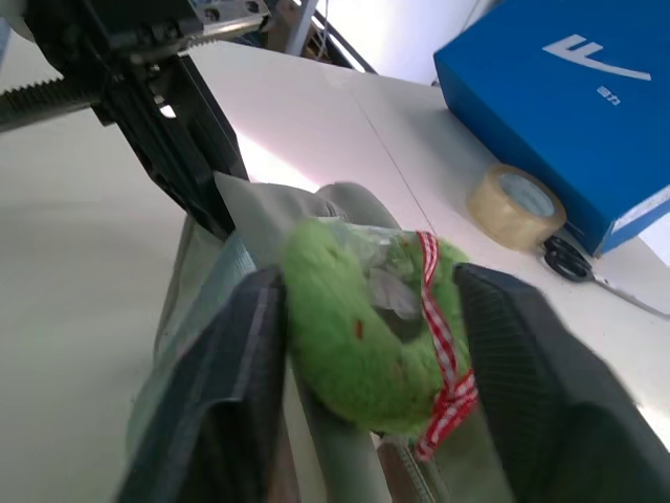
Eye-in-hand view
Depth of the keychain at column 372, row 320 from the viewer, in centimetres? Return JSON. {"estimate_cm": 9.2}
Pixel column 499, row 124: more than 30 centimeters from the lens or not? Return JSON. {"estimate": true}
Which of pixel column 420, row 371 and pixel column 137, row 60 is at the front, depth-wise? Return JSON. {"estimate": "pixel column 420, row 371"}
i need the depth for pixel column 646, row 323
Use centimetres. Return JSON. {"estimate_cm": 46.4}
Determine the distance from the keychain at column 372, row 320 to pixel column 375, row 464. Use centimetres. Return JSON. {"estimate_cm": 3.2}
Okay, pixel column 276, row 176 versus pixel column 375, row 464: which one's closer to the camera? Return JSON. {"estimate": "pixel column 375, row 464"}
